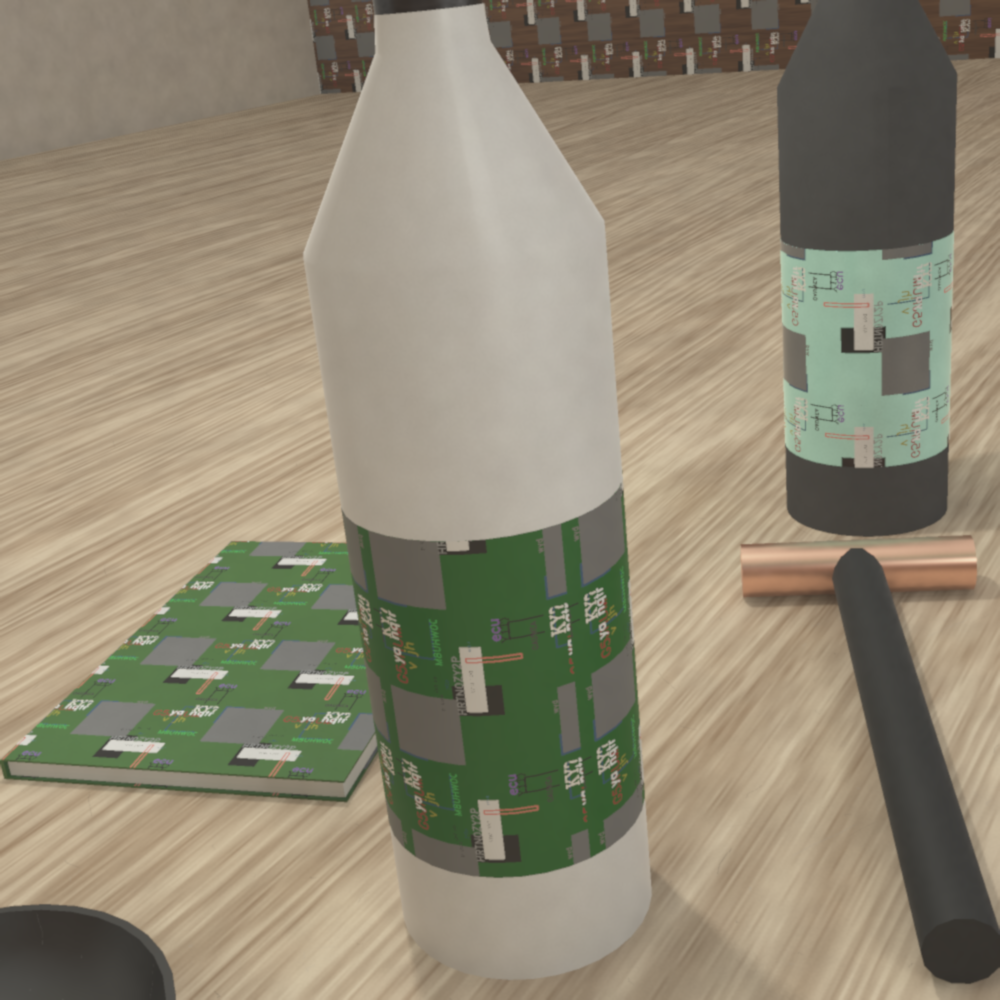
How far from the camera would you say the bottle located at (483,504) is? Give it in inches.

15.0

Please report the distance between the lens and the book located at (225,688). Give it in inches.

24.6

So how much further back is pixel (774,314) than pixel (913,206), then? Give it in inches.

20.2

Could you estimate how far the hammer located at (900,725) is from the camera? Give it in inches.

20.1

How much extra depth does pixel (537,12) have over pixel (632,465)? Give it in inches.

107.8

